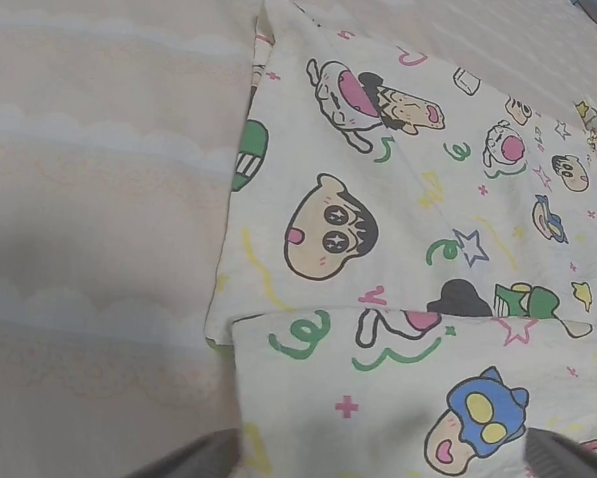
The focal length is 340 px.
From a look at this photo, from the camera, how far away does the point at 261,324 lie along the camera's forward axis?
11.5 centimetres

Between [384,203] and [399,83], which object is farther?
[399,83]

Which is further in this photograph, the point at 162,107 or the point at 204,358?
the point at 162,107

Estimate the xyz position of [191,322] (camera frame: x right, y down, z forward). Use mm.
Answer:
(-40, 30, 123)

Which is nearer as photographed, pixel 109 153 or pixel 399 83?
pixel 109 153

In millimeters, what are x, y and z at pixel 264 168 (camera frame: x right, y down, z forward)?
(-16, -31, 154)

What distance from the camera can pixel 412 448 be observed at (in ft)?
0.324

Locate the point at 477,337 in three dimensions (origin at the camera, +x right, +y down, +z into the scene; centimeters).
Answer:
(7.7, 4.3, 13.1)

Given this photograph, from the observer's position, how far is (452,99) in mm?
216

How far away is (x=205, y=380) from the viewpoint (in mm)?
115

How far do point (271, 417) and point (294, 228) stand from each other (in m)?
0.076

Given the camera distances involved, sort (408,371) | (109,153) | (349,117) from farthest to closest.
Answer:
1. (349,117)
2. (109,153)
3. (408,371)

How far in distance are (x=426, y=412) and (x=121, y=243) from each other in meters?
0.131

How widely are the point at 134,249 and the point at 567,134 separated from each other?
0.384m

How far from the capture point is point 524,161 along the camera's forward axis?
204 mm

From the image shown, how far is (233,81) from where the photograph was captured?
7.01 inches

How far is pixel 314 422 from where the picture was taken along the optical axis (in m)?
0.096

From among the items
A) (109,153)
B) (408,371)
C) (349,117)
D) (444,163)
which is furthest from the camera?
(444,163)

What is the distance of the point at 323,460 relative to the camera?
9.1cm

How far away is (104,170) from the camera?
139mm

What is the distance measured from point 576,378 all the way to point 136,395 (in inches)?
8.05

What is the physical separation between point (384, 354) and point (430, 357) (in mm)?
22

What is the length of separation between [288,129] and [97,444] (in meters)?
0.151
